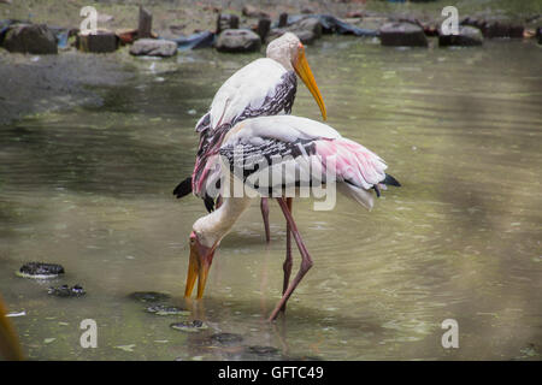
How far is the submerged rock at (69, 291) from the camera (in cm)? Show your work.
Opposite edges: (47, 291), (85, 290)
Actual size ~ 18.6 cm
Size in the image = sqrt((85 - 47)**2 + (291 - 290)**2) = 38 px
Focal length ~ 950 px
Distance from the camera = focal length * actual size / size in the image = 950 * 18.6 / 38 = 465.0 cm
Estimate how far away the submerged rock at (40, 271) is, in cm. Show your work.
Opposite edges: (17, 270), (64, 272)
Actual size ~ 24.3 cm
Size in the image = sqrt((64 - 17)**2 + (272 - 270)**2) = 47 px
Distance from the camera = focal length * actual size / size in the image = 950 * 24.3 / 47 = 491.2 cm
